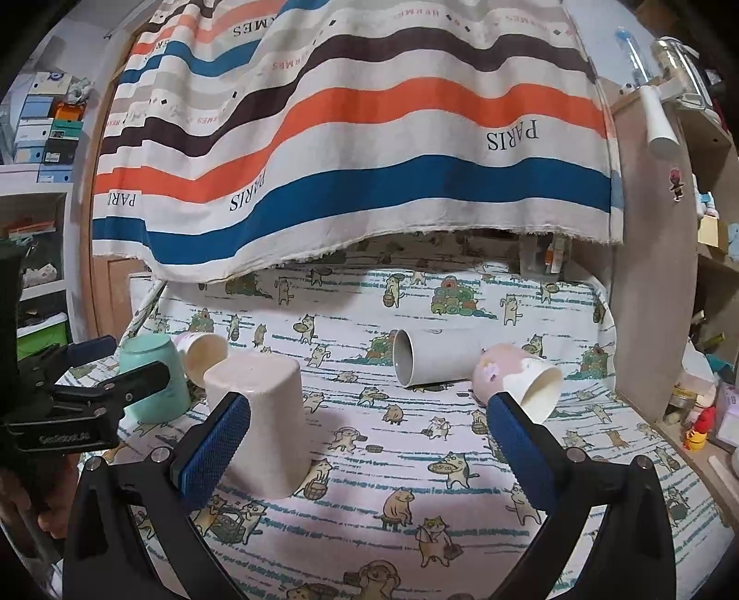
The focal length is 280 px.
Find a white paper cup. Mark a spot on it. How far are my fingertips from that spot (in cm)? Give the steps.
Where the fingertips would meet: pixel (372, 389), depth ≈ 12.9 cm
White paper cup: pixel (424, 355), depth ≈ 35.4 cm
Forward = object depth − fingertip depth = 35.4 − 12.9 = 22.5 cm
Right of the fingertips ≈ 6.9 cm
Down from the fingertips ≈ 1.9 cm
Total distance = √(forward² + right² + down²) = √(22.5² + 6.9² + 1.9²) = 23.6 cm
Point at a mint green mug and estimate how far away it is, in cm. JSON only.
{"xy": [139, 351], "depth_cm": 23.4}
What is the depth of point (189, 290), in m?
0.531
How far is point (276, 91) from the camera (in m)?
0.396
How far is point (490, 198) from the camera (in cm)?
42.5
